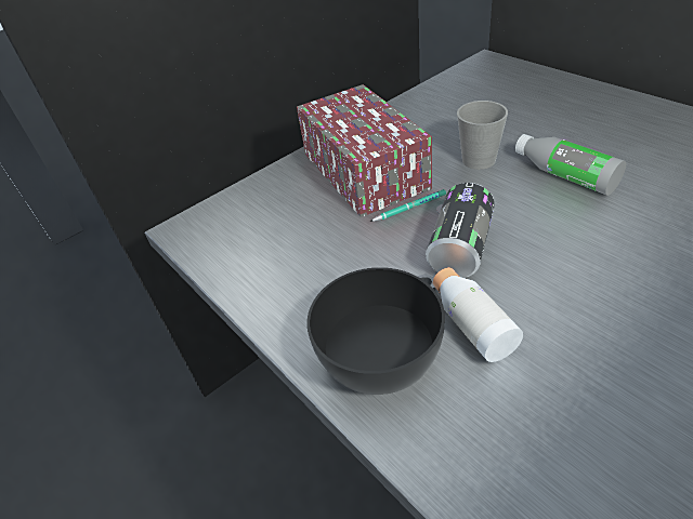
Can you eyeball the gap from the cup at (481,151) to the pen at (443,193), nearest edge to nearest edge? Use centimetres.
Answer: 7.6
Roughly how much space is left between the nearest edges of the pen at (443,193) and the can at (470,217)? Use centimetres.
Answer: 4.7
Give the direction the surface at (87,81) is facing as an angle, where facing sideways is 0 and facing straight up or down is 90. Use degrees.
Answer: 0
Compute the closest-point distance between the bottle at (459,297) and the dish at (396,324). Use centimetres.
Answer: 1.3
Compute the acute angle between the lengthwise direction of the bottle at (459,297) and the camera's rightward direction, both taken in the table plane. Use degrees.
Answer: 65
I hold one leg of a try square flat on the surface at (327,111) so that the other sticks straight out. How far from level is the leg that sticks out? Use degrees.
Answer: 90
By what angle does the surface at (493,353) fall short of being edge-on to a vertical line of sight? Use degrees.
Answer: 0
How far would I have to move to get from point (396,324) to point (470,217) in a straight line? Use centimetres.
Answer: 16.0
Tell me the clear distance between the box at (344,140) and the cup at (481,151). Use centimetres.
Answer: 6.6
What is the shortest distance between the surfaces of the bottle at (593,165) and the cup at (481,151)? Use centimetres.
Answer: 2.4
